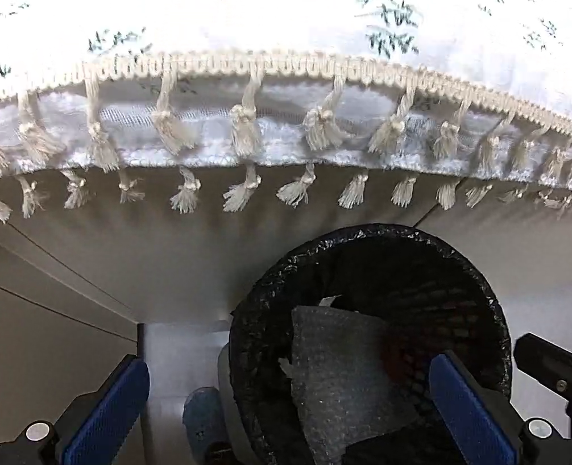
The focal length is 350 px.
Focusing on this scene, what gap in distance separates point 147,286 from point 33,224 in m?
0.230

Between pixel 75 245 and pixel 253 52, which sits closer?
pixel 253 52

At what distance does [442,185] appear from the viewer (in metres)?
0.199

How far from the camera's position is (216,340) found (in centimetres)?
88.4

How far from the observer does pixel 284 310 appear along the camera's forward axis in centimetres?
31.0

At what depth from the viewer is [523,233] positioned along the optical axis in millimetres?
385

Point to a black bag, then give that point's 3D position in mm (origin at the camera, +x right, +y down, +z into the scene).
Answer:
(370, 234), at (79, 1, 323)

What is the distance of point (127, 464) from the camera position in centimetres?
57.2

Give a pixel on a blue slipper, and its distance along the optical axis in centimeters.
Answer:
(199, 411), 78.4 centimeters

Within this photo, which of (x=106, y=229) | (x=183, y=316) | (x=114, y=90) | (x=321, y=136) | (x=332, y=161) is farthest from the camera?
(x=183, y=316)

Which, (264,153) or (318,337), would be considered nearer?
(264,153)

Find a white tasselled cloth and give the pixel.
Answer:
[233, 60]

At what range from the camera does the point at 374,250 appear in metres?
0.347

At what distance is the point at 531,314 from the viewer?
100.3 cm

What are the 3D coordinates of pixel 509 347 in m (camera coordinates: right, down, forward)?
(0.238, 0.116, 0.302)

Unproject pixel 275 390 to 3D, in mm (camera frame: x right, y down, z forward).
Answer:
(-10, 144, 299)

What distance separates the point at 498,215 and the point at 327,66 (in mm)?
300

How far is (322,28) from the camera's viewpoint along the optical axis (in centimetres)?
11.6

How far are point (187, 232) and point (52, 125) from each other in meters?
0.202

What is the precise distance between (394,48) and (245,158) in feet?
0.258
